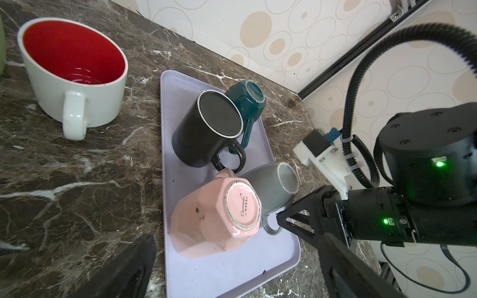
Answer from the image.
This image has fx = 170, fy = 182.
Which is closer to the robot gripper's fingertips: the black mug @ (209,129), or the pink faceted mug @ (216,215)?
the pink faceted mug
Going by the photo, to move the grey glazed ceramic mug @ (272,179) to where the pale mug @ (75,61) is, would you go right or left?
left
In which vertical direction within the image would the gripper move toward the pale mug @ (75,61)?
up
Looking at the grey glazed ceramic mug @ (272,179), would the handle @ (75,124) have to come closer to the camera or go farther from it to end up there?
farther
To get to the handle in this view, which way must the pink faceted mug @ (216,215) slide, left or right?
left
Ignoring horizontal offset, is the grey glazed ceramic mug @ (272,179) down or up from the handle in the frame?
down
